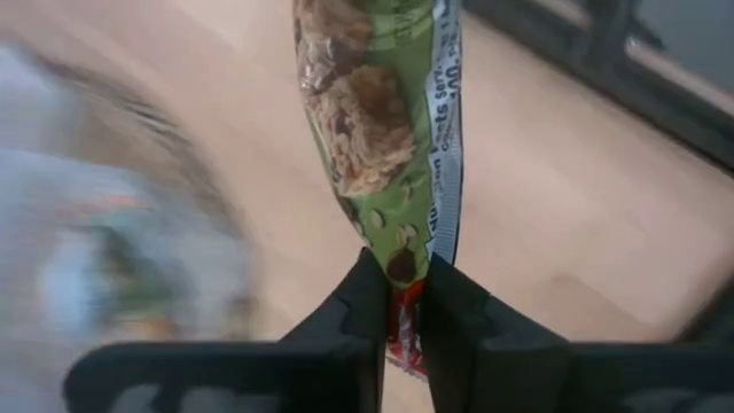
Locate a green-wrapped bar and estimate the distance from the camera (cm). (x=384, y=115), 7 centimeters
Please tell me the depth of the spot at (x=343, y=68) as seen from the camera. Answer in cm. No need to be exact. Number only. 7
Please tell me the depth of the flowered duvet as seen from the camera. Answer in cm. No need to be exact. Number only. no flowered duvet visible
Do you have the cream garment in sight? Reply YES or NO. NO
